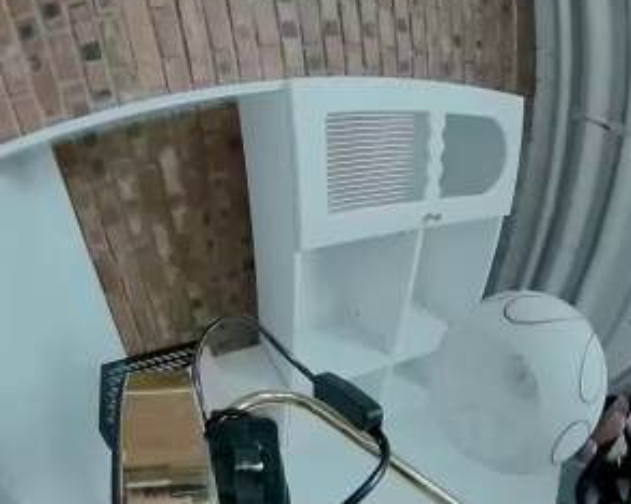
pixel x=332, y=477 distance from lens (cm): 95.4
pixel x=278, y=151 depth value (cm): 64.3
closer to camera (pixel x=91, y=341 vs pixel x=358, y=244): pixel x=91, y=341
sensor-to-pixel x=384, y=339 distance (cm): 100.4
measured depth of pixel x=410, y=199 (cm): 76.7
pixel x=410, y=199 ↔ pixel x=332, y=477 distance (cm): 86.0
